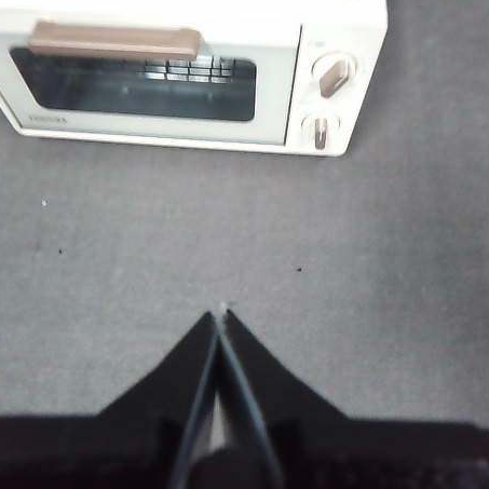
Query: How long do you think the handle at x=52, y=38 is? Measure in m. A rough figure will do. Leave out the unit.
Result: 0.13
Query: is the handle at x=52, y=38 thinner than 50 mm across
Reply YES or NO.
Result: YES.
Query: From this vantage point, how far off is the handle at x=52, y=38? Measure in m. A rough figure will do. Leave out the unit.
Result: 0.38
